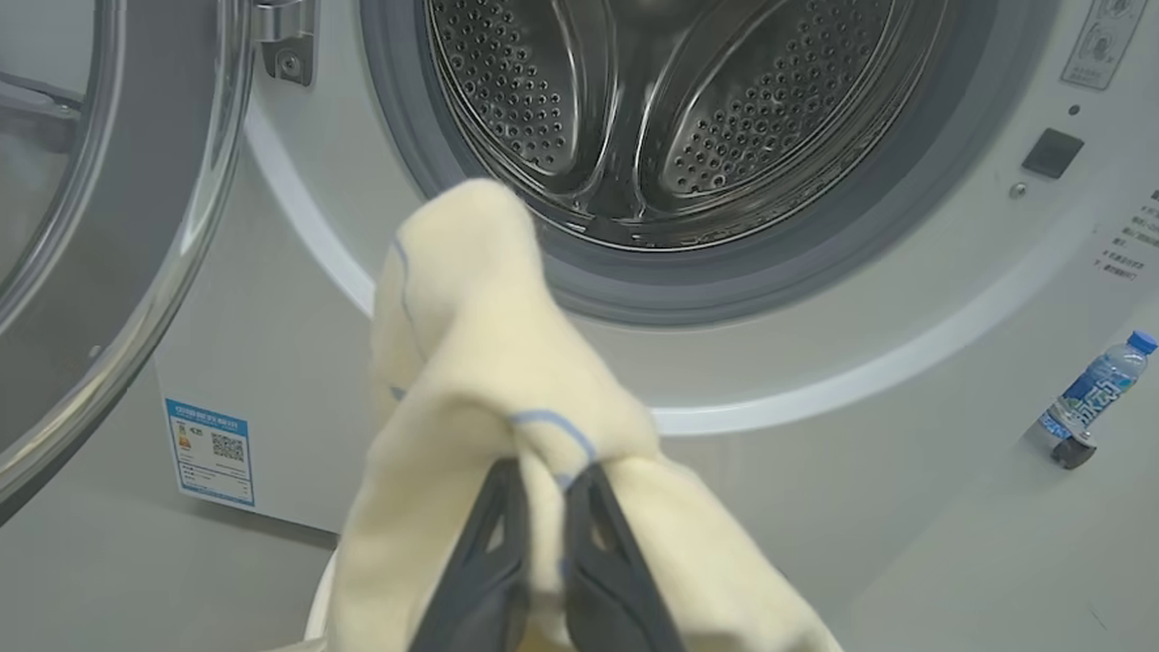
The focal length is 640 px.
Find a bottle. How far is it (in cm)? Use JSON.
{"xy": [1113, 373], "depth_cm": 103.0}
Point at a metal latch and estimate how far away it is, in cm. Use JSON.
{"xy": [287, 7], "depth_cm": 31.0}
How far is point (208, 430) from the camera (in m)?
0.499
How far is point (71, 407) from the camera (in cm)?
19.3
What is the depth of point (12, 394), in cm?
19.9
